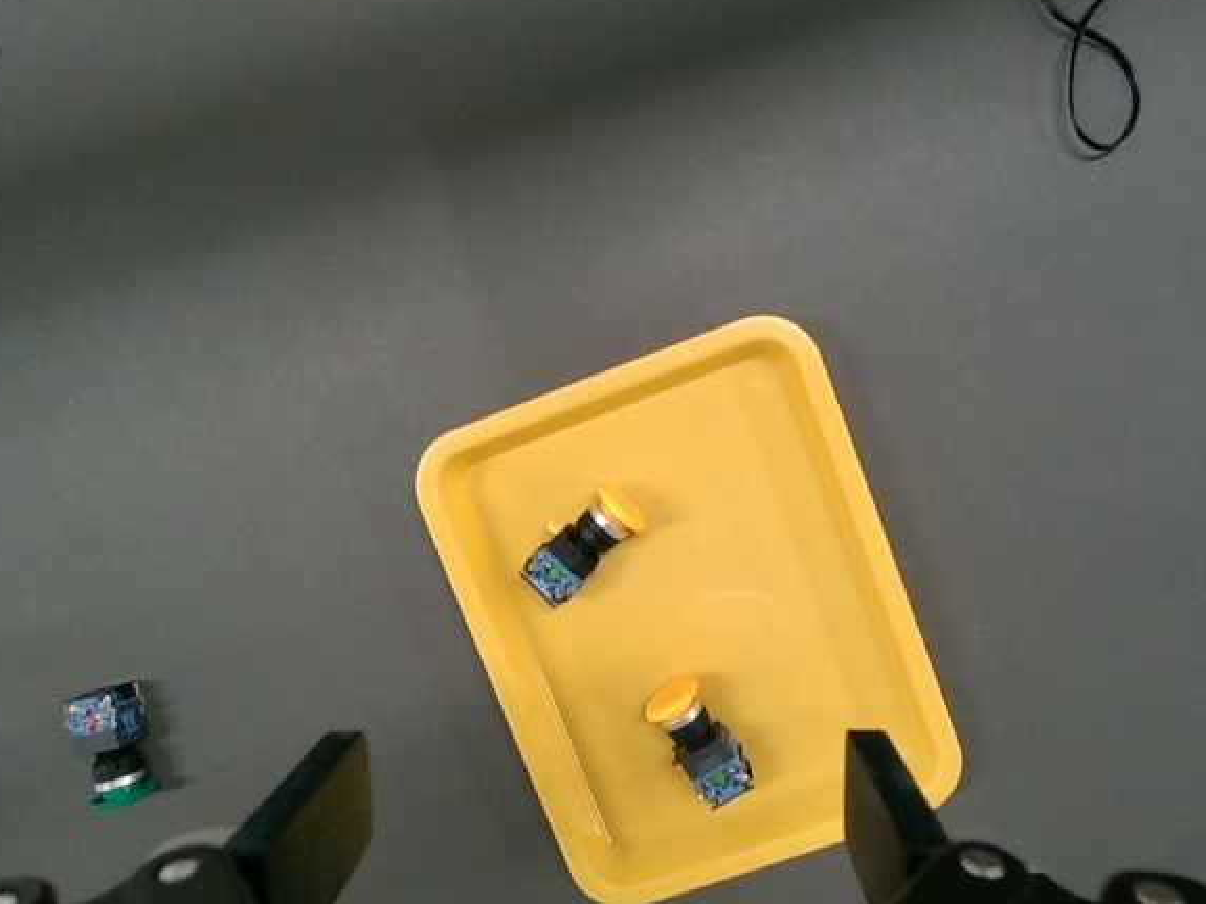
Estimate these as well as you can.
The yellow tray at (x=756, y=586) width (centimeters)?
26.4 centimeters

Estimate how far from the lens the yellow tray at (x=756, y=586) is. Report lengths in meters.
0.534 meters

